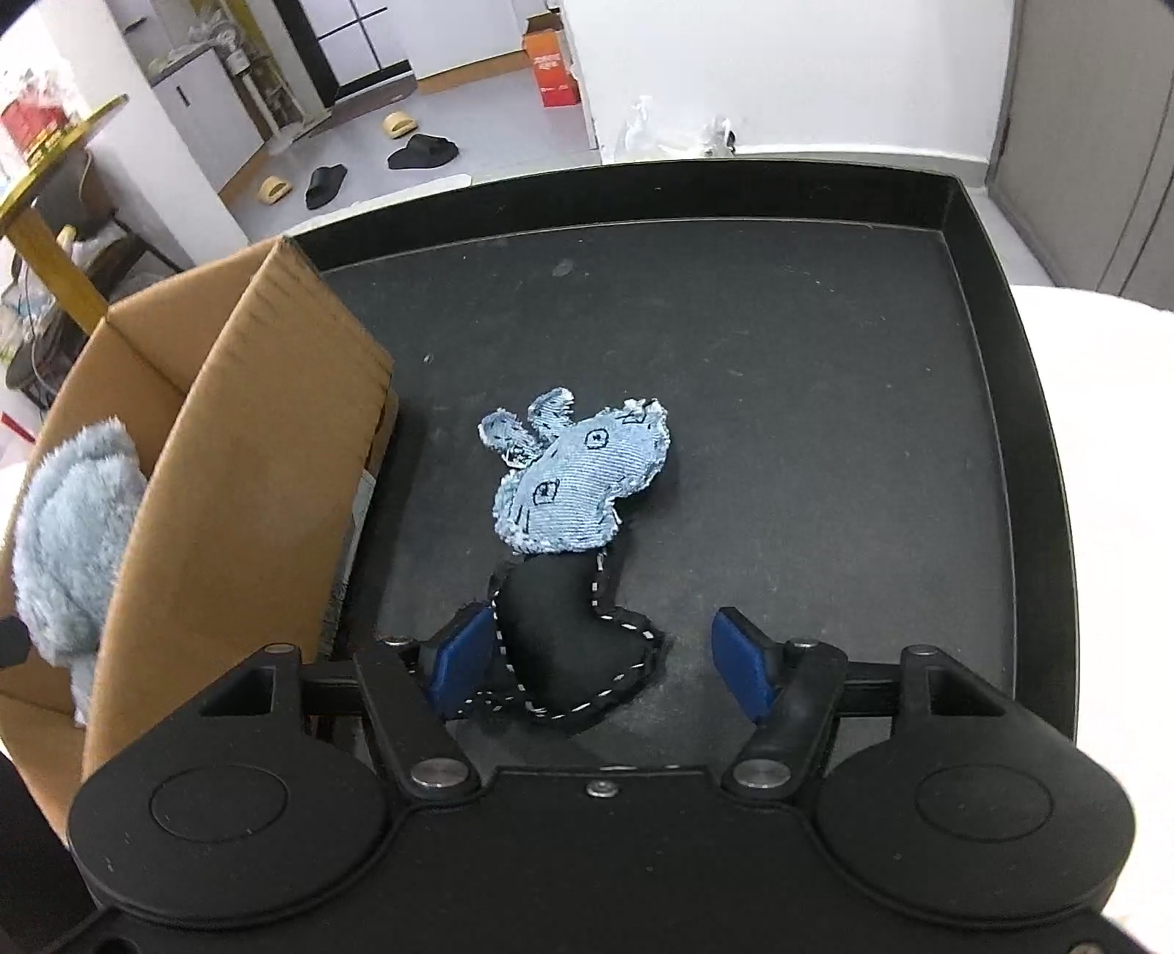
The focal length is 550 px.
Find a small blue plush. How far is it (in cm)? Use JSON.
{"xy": [564, 481], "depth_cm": 16.3}
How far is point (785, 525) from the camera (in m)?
0.163
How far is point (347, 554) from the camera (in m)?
0.180
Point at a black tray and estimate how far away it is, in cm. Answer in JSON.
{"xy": [858, 485], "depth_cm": 16.4}
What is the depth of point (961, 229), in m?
0.177
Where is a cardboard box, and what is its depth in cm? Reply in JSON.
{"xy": [544, 41], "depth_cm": 114.4}
